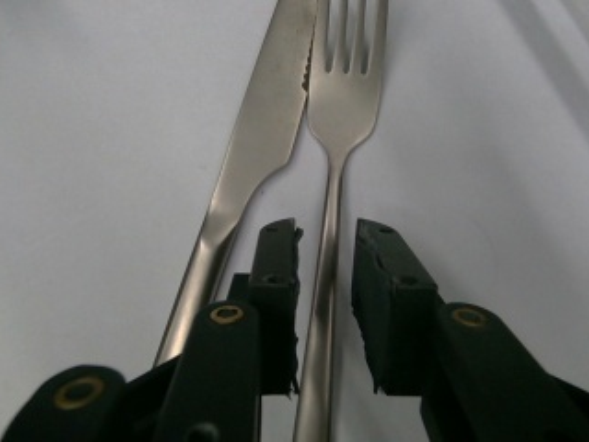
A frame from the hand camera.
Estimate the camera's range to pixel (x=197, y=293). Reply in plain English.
The estimated depth of pixel (x=197, y=293) from the camera is 126 millimetres.
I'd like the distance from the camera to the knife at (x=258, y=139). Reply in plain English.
The distance from the camera to the knife at (x=258, y=139) is 133 millimetres.
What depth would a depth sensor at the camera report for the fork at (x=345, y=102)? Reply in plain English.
Relative to the camera, the fork at (x=345, y=102) sits at a depth of 133 millimetres.
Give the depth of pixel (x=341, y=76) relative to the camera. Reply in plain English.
The camera is separated from pixel (x=341, y=76) by 134 millimetres.
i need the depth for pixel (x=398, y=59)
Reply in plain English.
From the viewpoint of this photo, pixel (x=398, y=59) is 135 millimetres away.
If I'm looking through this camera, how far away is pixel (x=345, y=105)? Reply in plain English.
The depth at pixel (x=345, y=105) is 133 millimetres.
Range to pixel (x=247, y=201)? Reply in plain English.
Seen from the camera, pixel (x=247, y=201) lies at a depth of 132 millimetres.
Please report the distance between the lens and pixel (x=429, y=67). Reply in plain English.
The distance from the camera to pixel (x=429, y=67) is 134 millimetres.
